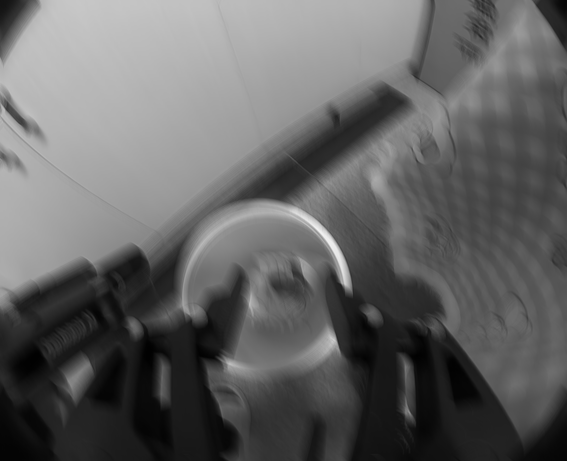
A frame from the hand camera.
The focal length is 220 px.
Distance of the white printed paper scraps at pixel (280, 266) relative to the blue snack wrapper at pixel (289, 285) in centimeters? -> Around 5.2 centimetres.
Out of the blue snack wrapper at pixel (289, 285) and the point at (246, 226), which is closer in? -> Looks like the point at (246, 226).
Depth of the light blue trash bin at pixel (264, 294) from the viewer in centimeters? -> 47.6 centimetres from the camera.
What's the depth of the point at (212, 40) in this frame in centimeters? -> About 26.2 centimetres from the camera.
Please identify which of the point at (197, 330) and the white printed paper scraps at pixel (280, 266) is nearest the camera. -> Looks like the point at (197, 330).
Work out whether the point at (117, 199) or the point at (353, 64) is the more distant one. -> It's the point at (353, 64).
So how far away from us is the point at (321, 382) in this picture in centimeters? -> That's 42.1 centimetres.
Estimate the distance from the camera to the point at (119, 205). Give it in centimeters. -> That's 37.4 centimetres.
